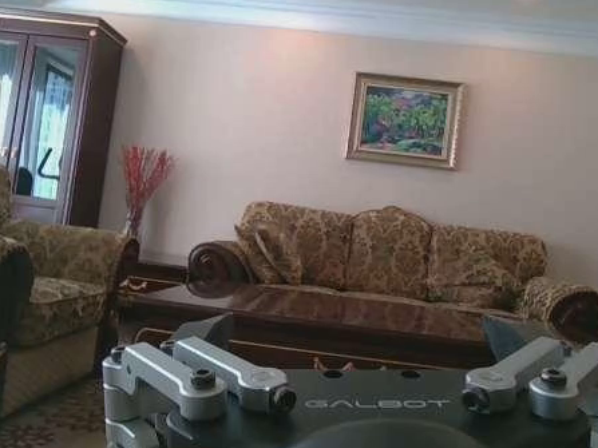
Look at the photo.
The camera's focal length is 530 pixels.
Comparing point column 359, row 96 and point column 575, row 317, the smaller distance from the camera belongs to point column 575, row 317.
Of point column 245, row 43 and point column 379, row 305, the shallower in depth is point column 379, row 305.
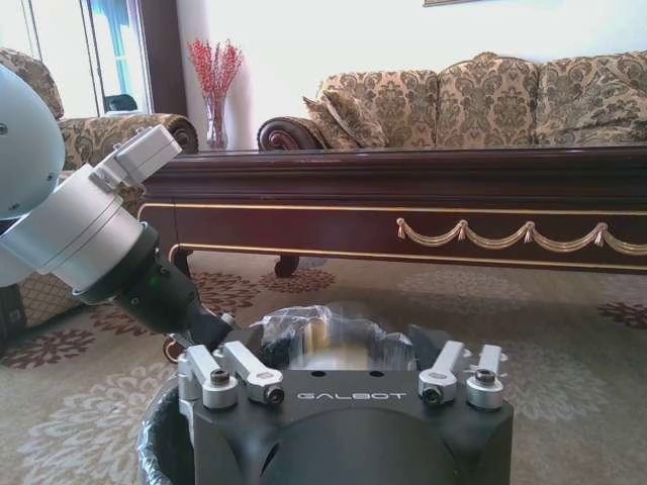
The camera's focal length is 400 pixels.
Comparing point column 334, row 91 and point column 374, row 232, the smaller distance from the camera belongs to point column 374, row 232.
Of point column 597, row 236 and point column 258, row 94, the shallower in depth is point column 597, row 236.
